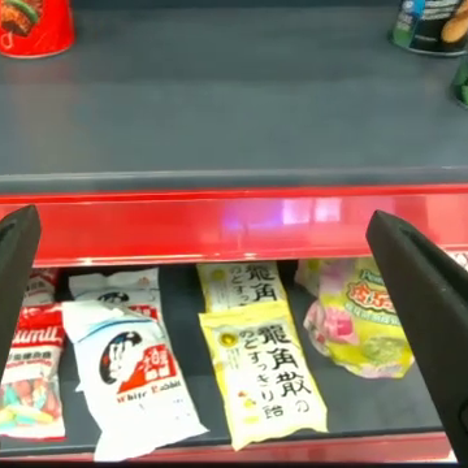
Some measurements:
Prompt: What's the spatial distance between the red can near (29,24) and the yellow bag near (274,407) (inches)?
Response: 18.4 in.

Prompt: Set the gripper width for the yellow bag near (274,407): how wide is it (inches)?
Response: 4.6 in.

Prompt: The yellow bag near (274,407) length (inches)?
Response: 6.9 in.

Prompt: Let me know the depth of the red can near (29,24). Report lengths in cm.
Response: 31.5 cm.

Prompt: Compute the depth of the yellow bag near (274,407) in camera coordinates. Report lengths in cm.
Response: 50.8 cm.

